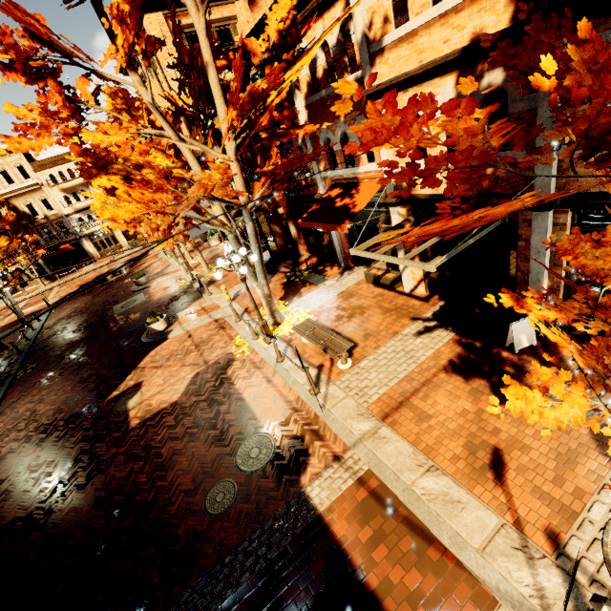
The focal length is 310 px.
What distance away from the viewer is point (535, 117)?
5.60 m

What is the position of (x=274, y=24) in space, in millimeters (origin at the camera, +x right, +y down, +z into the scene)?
(-834, -7557, 8211)

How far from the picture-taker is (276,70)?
5277mm

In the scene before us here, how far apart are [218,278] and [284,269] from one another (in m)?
7.38

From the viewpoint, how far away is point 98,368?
44.4ft

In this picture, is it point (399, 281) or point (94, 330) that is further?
point (94, 330)

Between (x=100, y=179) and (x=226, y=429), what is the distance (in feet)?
26.3

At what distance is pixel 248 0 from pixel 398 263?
2038 cm

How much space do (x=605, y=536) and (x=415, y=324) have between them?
5.70 meters

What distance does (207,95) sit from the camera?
938 cm

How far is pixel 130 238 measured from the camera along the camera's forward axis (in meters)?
41.5

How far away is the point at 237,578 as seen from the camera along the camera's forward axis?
519 cm

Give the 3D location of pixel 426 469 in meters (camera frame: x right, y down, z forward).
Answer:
(2.21, 3.00, 5.60)

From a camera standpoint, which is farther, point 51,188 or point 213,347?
point 51,188

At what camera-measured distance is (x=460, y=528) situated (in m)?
4.72

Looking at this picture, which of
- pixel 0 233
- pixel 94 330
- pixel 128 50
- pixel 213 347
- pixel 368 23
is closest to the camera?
pixel 128 50

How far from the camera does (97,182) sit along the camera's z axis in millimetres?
8805

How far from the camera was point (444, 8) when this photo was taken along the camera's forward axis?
5738 mm

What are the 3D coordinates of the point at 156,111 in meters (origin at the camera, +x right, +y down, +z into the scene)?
(-3.90, -5.07, 7.98)

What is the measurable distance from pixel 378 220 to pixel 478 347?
229 inches

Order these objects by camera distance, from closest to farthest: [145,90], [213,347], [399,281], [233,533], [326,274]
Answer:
[233,533] → [145,90] → [399,281] → [213,347] → [326,274]

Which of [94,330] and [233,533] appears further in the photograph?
[94,330]

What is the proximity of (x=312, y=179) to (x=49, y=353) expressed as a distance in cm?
1714
